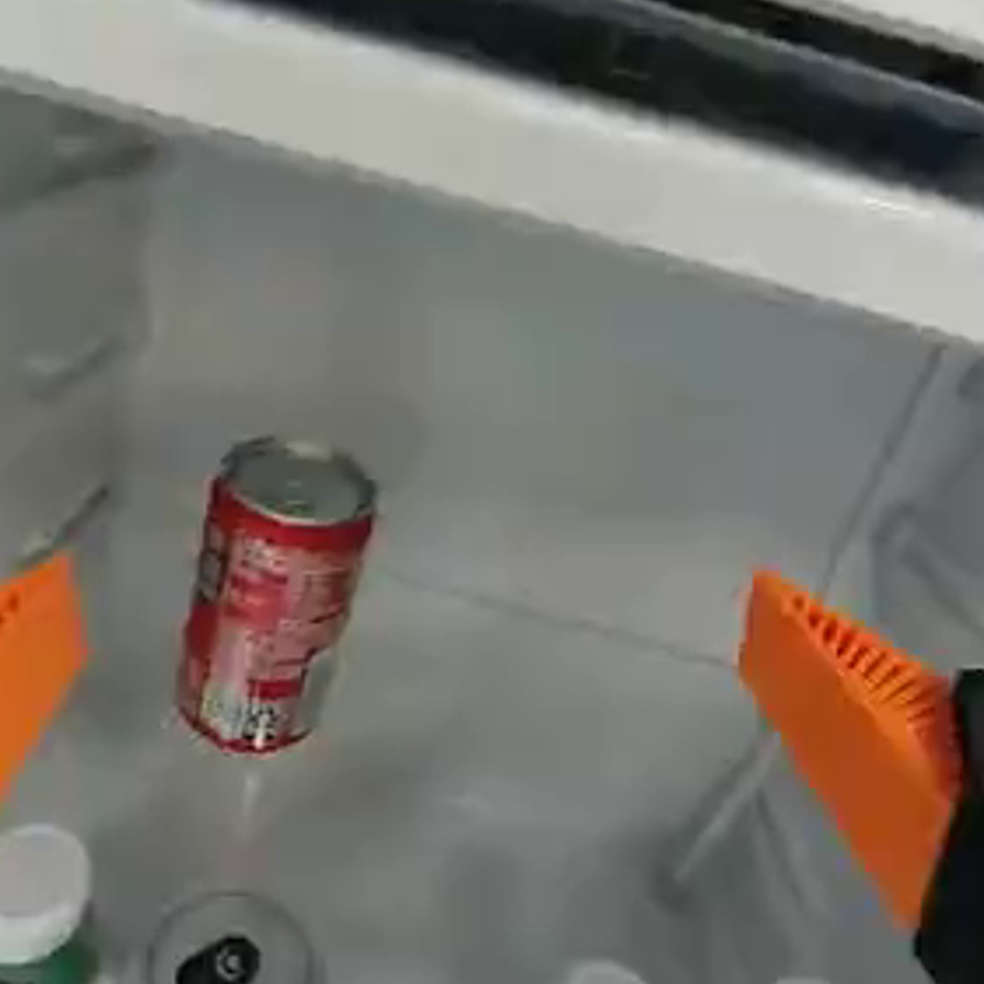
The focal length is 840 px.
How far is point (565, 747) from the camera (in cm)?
47.7
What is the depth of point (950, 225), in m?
0.11
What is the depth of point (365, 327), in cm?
40.5
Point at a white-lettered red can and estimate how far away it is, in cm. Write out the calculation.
Position in the image: (271, 604)
Opposite edges: (231, 749), (308, 444)
Apparent span = √((308 - 231)² + (749 - 444)²) = 315 px
Physical span ≈ 11.3 cm
Depth = focal length · physical span / apparent span = 840 · 11.3 / 315 = 30.1 cm
